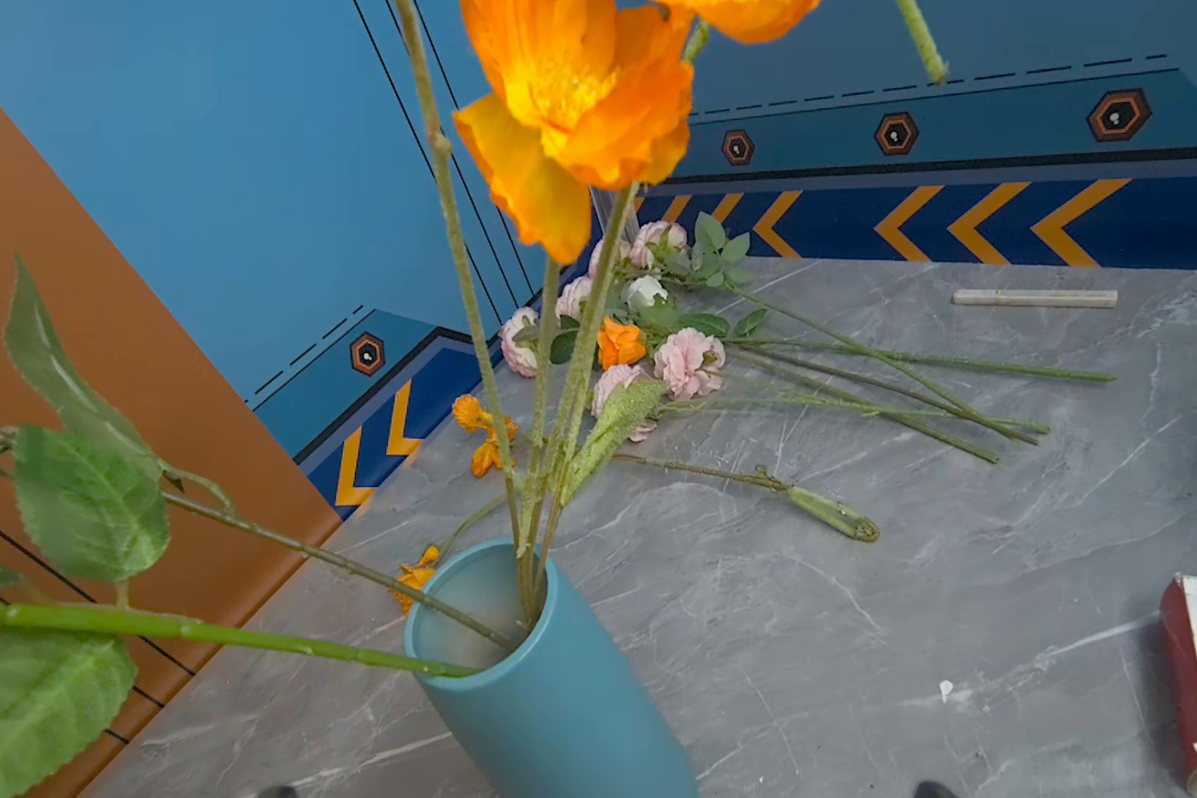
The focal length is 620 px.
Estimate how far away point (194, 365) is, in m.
0.577
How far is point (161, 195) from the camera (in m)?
0.532
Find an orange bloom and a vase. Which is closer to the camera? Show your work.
Orange bloom: pixel (582, 116), depth ≈ 12.8 cm
Vase: pixel (558, 724), depth ≈ 25.4 cm
Comparison: 12.8 < 25.4
Answer: orange bloom
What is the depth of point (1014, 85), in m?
0.605
